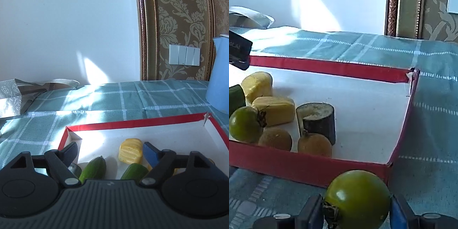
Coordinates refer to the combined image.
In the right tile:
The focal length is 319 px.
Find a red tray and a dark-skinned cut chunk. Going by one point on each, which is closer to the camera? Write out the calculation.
Red tray: pixel (278, 159), depth ≈ 25.0 cm
Dark-skinned cut chunk: pixel (317, 117), depth ≈ 28.3 cm
Depths: 25.0 < 28.3
Closer: red tray
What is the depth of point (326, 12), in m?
0.796
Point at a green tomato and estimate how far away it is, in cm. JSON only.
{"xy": [245, 124], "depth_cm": 28.7}
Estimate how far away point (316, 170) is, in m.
0.246
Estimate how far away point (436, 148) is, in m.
0.313
